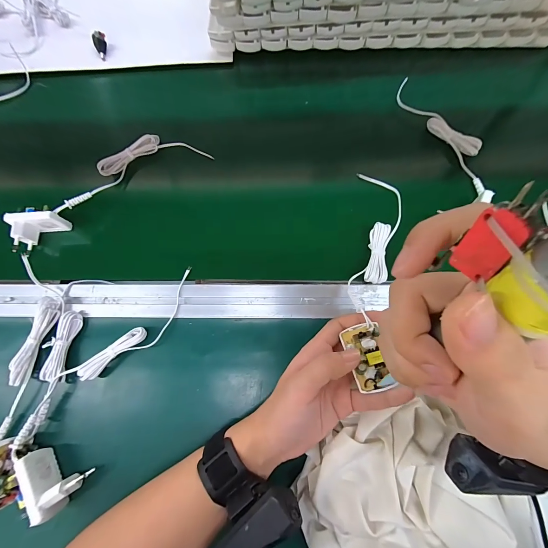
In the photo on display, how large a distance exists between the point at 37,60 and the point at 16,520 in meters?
1.27

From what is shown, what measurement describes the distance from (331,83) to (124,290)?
18.67 inches

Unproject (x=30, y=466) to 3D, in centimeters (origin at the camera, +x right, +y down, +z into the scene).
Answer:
(-22.6, 17.9, 25.9)

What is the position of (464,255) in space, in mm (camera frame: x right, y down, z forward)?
(75, -7, 110)

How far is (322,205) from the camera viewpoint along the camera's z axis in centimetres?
53.1

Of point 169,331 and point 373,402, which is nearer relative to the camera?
point 373,402

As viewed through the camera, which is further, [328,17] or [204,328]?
[328,17]

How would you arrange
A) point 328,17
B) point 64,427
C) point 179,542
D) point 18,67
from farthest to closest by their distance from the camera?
point 18,67
point 328,17
point 64,427
point 179,542

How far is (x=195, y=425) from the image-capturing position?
308 mm

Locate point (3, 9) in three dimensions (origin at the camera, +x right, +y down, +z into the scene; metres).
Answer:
(-0.485, -0.472, 0.498)

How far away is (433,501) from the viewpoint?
23.6 centimetres

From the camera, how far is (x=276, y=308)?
0.32 meters

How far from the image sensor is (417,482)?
0.24m

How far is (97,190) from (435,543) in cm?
51.0

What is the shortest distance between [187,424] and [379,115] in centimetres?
54.7

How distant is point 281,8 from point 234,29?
0.08 metres

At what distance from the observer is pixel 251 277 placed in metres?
0.51

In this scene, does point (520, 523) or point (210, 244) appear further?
point (210, 244)

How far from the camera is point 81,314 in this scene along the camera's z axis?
1.083ft

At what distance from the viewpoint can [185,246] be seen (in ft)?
1.46

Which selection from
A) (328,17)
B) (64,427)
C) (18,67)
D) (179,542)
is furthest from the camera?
(18,67)

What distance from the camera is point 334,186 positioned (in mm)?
524

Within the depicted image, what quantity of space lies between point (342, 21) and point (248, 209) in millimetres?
302
